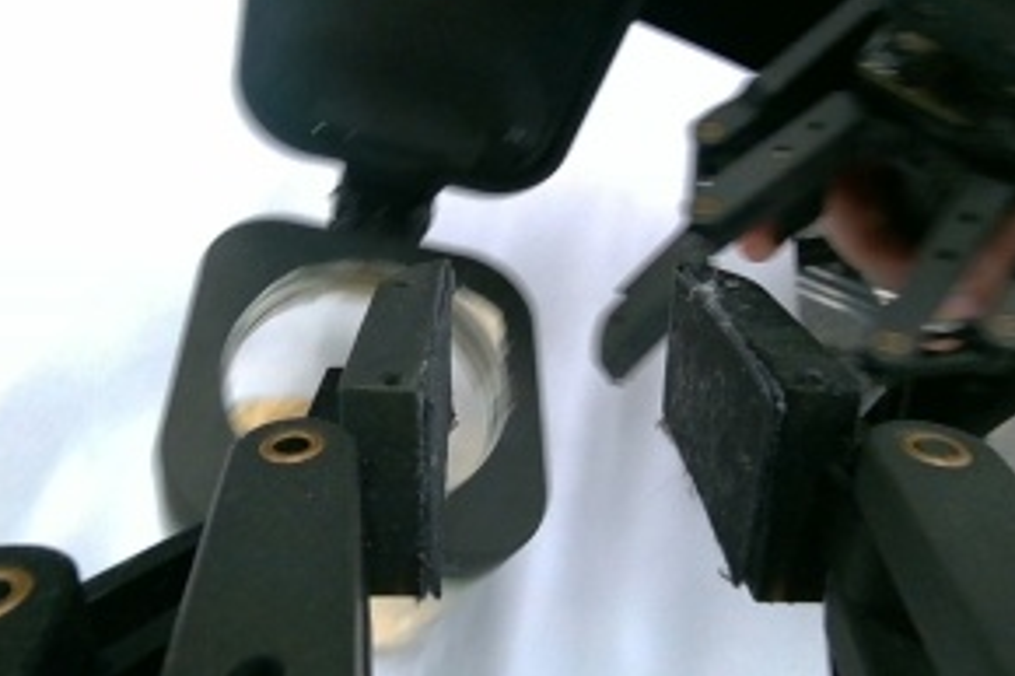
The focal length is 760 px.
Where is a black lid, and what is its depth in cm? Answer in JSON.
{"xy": [442, 5], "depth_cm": 14.7}
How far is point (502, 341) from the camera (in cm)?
16.8
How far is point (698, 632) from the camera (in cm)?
23.7
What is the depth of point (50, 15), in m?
0.290
